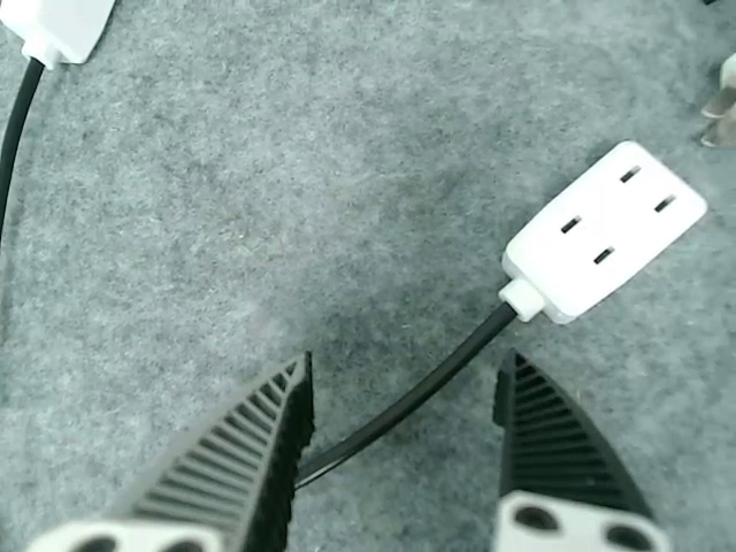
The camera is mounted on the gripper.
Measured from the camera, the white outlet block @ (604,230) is 0.144 m away.
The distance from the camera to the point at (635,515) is 0.076 m.
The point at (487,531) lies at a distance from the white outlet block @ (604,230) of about 0.091 m.
